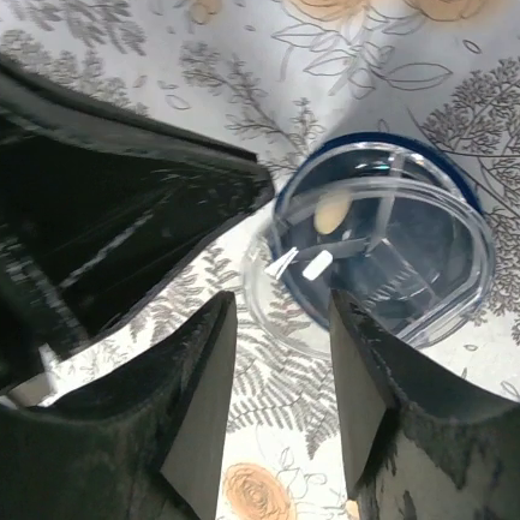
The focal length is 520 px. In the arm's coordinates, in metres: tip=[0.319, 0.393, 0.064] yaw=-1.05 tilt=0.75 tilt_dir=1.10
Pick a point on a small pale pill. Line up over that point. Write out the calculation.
Small pale pill: pixel (334, 204)
Spot straight below the gripper: (339, 259)
Gap right in the image ≈ -0.002 m
Gap up in the image ≈ 0.020 m
Image right, in the arm's axes = (cos(yaw), sin(yaw)) = (cos(-1.05), sin(-1.05)) = (0.498, -0.867)
Image up, in the arm's axes = (-sin(yaw), cos(yaw)) = (0.867, 0.498)
Move = gap right × image right + gap up × image up = -0.002 × (0.498, -0.867) + 0.020 × (0.867, 0.498) = (0.016, 0.012) m
Goal = tip + move = (0.319, 0.393) + (0.016, 0.012) = (0.335, 0.405) m
Length of the move = √(0.016² + 0.012²) = 0.02000 m
Lined up to begin with (within 0.02 m)? 0.02000 ≥ 0.02, so no
